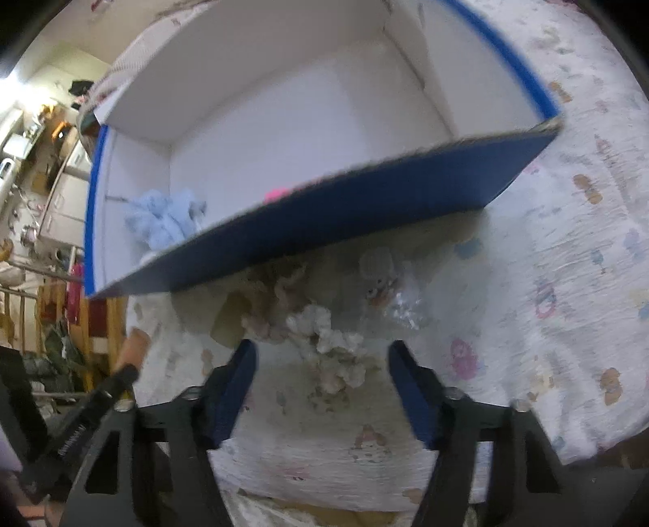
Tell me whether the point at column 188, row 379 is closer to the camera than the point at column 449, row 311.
no
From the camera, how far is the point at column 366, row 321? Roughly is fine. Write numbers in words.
sixteen centimetres
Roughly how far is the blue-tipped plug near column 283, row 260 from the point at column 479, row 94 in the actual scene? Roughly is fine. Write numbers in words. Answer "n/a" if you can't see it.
n/a
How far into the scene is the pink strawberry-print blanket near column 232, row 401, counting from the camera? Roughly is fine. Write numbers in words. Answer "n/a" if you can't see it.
n/a
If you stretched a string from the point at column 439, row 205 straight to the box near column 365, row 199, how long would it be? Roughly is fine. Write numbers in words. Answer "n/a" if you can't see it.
six centimetres
